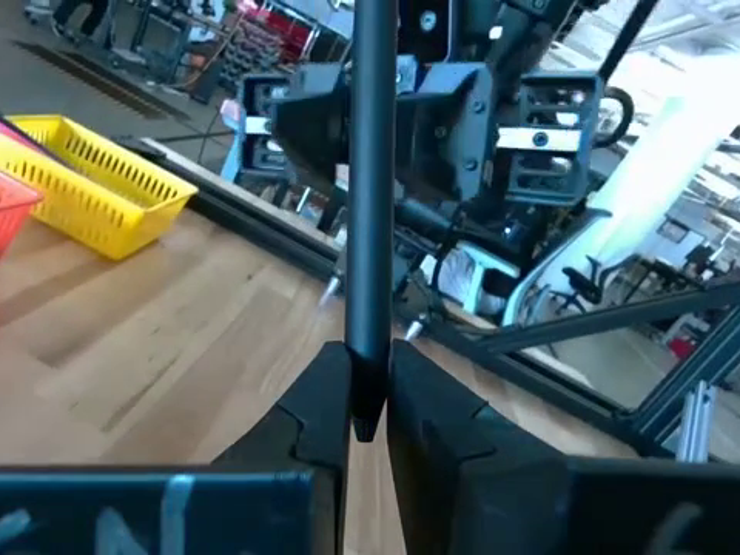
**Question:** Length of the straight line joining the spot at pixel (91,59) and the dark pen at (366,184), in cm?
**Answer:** 609.2 centimetres

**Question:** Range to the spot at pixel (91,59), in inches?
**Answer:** Roughly 195.1 inches.

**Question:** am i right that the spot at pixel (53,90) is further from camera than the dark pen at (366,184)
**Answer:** Yes.

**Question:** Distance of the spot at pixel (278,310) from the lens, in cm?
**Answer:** Its depth is about 46.9 centimetres.

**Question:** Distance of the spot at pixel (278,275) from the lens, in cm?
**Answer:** 54.2 centimetres from the camera.

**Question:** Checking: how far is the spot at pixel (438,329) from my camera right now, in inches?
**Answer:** Its depth is about 23.7 inches.

